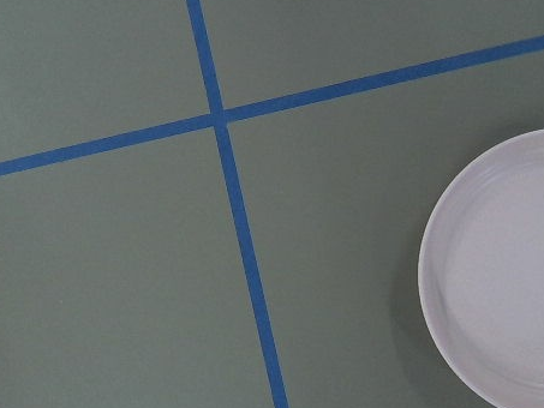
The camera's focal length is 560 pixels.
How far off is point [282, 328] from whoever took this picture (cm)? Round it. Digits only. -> 40
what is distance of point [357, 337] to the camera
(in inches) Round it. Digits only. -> 16
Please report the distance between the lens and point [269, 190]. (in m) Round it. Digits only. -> 0.41
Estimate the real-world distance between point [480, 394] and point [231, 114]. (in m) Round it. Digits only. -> 0.26
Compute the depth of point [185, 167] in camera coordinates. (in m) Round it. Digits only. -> 0.41
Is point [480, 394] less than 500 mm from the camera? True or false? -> true
